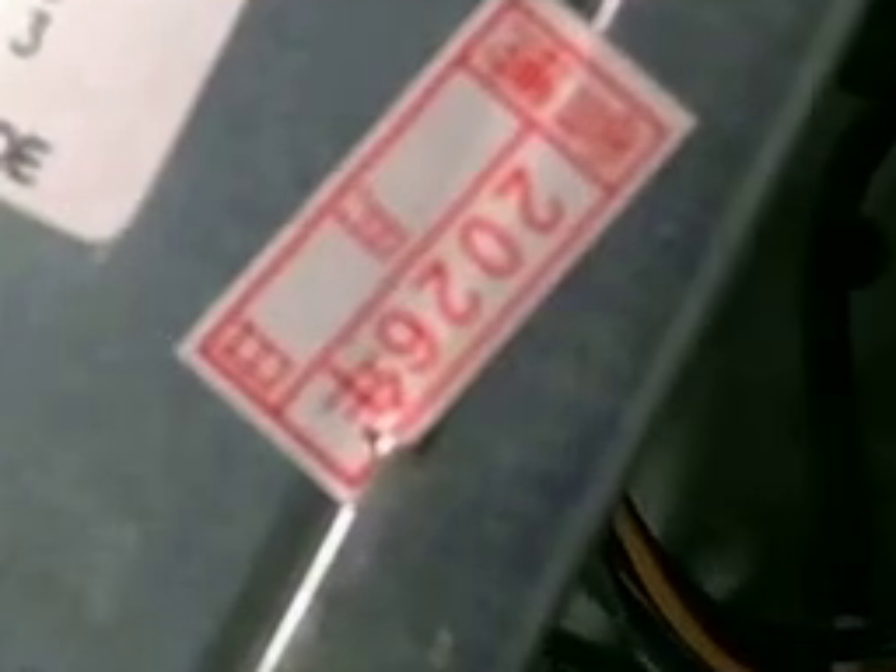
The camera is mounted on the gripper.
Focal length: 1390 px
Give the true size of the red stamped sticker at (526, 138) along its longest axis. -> 0.015 meters
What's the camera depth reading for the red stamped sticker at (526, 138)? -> 0.040 meters
